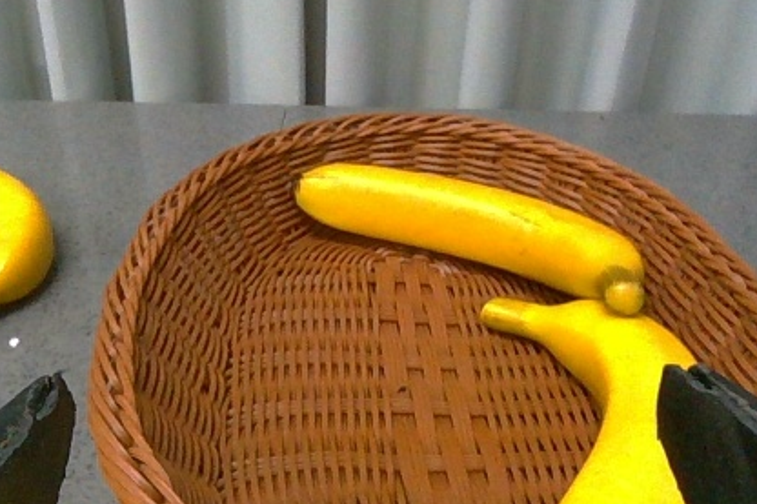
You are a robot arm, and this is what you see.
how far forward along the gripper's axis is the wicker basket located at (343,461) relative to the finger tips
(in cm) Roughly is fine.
12
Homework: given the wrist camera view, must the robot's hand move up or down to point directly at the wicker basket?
down
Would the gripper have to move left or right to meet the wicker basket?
right
